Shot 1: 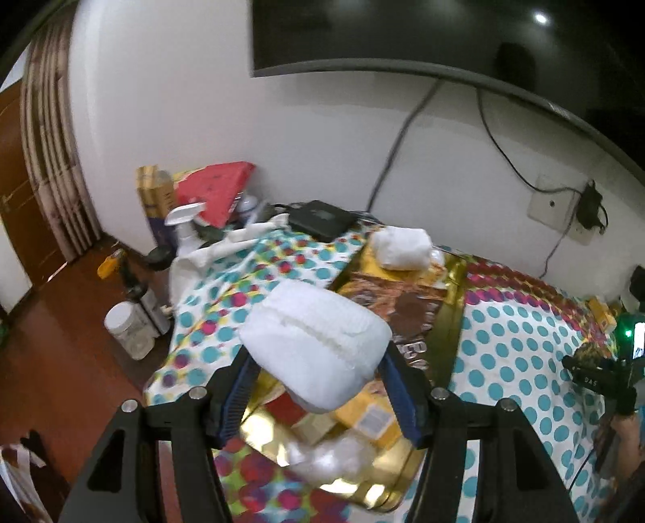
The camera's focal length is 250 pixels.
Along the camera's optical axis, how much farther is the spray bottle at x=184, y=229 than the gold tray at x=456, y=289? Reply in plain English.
By about 5.0 inches.
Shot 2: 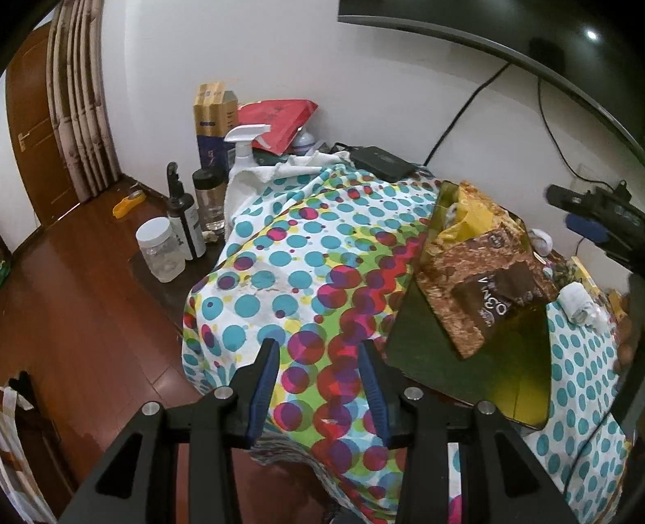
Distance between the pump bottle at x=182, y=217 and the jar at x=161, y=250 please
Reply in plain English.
Around 2.7 inches, point to point.
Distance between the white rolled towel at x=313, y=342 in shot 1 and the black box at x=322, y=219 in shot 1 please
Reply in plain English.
Best guess: 15.4 inches.
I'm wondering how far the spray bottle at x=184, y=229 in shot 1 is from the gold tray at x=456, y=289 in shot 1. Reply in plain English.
Just about 18.4 inches.
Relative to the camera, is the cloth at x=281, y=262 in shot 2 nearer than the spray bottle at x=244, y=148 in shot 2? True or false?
true
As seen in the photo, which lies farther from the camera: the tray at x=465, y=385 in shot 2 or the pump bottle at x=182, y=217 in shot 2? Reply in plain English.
My answer is the pump bottle.
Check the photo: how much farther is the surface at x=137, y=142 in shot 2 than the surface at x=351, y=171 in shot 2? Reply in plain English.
Estimated 29.8 inches.
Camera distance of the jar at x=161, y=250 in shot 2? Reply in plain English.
I'd estimate 14.7 inches.
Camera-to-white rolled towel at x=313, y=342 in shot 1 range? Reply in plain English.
Depth: 3.6 inches.
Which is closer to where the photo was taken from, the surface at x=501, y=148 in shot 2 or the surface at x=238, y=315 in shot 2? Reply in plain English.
Should be the surface at x=238, y=315 in shot 2.
